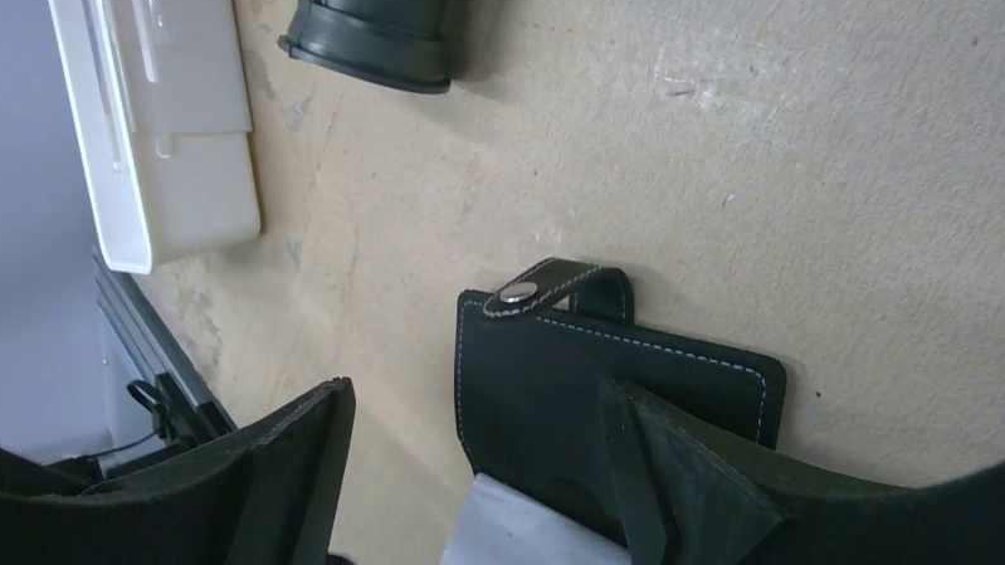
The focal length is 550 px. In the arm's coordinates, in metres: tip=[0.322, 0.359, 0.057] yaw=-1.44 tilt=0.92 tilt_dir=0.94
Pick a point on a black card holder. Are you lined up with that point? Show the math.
Black card holder: pixel (538, 351)
Going straight down, the gripper lands at: (548, 337)
Gap right in the image ≈ -0.004 m
Gap up in the image ≈ -0.006 m
Image right, in the arm's axes = (cos(yaw), sin(yaw)) = (cos(-1.44), sin(-1.44)) = (0.130, -0.991)
Image up, in the arm's axes = (-sin(yaw), cos(yaw)) = (0.991, 0.130)
Move = gap right × image right + gap up × image up = -0.004 × (0.130, -0.991) + (-0.006) × (0.991, 0.130) = (-0.006, 0.003) m
New position = tip + move = (0.322, 0.359) + (-0.006, 0.003) = (0.316, 0.362) m
Length of the move = √((-0.006)² + 0.003²) = 0.007 m
Lined up (within 0.02 m)? 0.007 < 0.02, so yes
